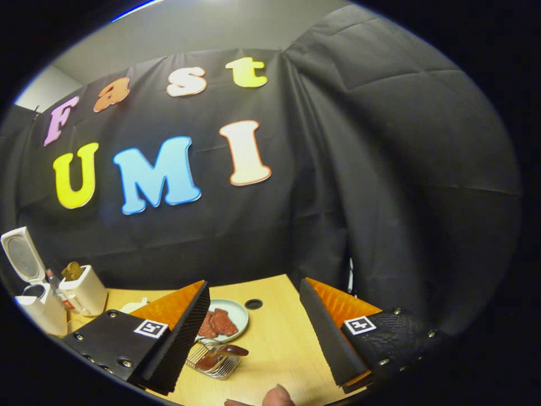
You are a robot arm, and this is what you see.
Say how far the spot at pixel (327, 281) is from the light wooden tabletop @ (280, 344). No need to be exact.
Around 45cm.
